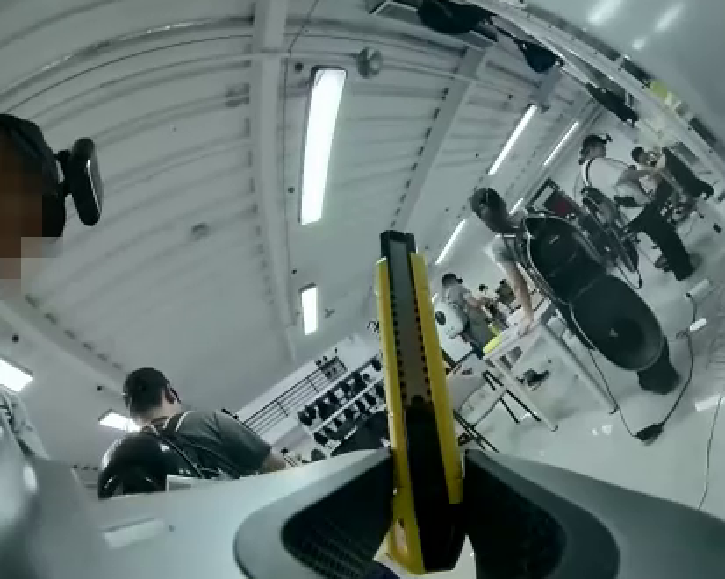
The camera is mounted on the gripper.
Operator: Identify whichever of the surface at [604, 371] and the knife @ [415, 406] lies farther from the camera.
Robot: The surface at [604, 371].
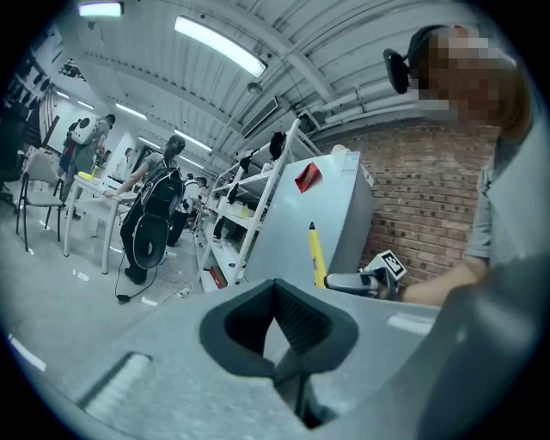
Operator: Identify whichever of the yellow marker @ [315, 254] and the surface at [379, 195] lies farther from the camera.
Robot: The surface at [379, 195].
